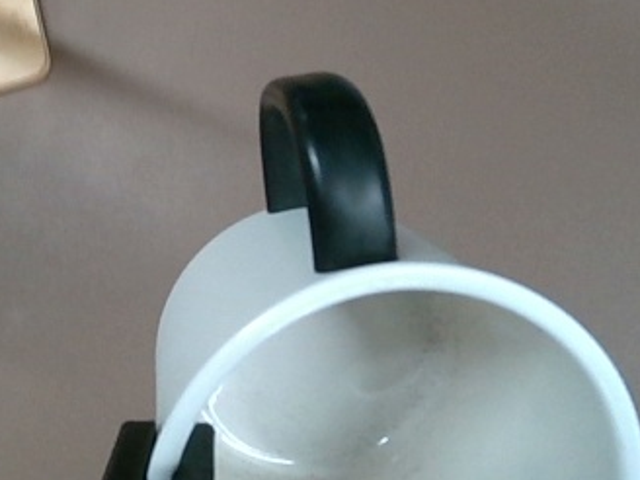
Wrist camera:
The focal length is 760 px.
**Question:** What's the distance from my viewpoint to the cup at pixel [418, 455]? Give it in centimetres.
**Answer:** 20.6

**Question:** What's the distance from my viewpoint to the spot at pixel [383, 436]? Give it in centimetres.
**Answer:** 21.6

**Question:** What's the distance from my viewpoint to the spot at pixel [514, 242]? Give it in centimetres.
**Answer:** 46.8

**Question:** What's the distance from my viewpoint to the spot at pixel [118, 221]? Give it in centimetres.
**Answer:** 46.1

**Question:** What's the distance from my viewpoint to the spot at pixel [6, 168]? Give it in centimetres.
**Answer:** 46.2

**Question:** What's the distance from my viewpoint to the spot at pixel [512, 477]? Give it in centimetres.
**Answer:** 18.0

